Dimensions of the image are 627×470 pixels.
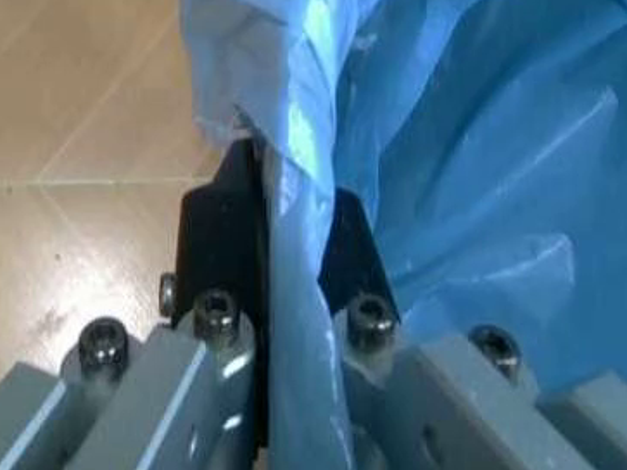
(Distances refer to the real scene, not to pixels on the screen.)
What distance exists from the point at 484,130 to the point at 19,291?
0.612 m

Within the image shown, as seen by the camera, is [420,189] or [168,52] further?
[168,52]

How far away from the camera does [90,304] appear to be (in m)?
0.672

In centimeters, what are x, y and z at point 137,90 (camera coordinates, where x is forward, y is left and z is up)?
(73.2, 24.1, 14.9)

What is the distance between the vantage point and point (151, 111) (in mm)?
733

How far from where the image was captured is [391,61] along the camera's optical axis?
0.202 meters

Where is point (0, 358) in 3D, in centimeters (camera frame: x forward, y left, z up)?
(63.6, 37.9, -11.5)

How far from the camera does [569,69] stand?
22.3 centimetres

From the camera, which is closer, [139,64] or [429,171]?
[429,171]

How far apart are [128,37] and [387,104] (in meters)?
0.626

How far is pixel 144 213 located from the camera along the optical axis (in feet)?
2.328

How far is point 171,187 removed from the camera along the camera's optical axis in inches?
28.44

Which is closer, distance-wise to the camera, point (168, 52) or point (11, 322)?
point (11, 322)

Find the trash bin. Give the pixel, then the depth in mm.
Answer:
(529, 50), 220 mm

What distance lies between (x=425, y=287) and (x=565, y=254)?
0.179ft

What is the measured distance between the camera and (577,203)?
24.0 cm

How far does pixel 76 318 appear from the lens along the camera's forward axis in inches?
26.24

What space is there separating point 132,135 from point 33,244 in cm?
16.7
